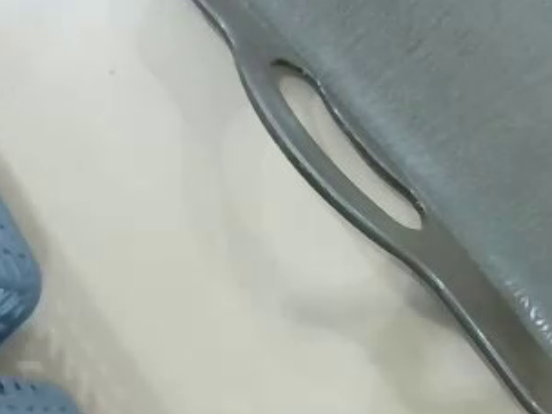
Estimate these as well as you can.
Question: From where this photo was taken, how far away is the surface at [15, 267]? A rough figure will do.
Answer: roughly 10 inches

Question: What's the camera depth reading for the surface at [33, 184]? A rough figure will do.
Answer: roughly 11 inches

Question: Give the depth of the surface at [353, 296] relative to the camera. A rough figure will do.
Answer: roughly 10 inches

Question: I need to know: is the surface at [451, 260] over 5 inches from the camera?
Answer: yes

Question: checking depth order, the surface at [187, 28] or the surface at [447, 324] nearer the camera?
Answer: the surface at [447, 324]

Question: Less than 6 inches from the camera: is that where the surface at [500, 108] is?
Answer: no

